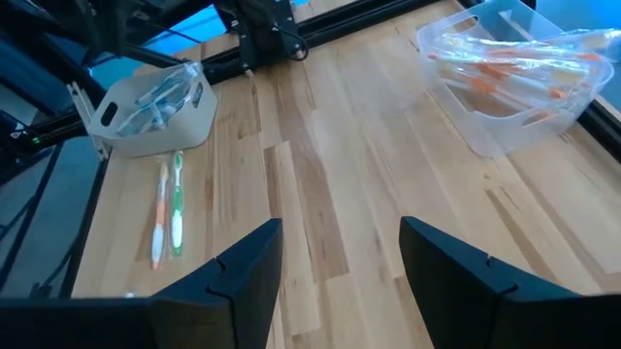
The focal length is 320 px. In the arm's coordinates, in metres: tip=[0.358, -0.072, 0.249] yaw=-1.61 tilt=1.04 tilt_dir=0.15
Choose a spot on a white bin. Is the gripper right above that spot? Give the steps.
White bin: at (495, 134)
Where the gripper would land: (406, 347)
Offset right in the image ≈ 0.134 m
Offset up in the image ≈ 0.198 m
Image right, in the arm's axes = (cos(yaw), sin(yaw)) = (cos(-1.61), sin(-1.61)) = (-0.039, -0.999)
Image up, in the arm's axes = (-sin(yaw), cos(yaw)) = (0.999, -0.039)
Move = offset right × image right + offset up × image up = 0.134 × (-0.039, -0.999) + 0.198 × (0.999, -0.039) = (0.193, -0.142) m
Target = tip + move = (0.358, -0.072) + (0.193, -0.142) = (0.551, -0.214) m
Length of the move = √(0.193² + (-0.142)²) = 0.240 m
Lined up (within 0.02 m)? 0.240 ≥ 0.02, so no
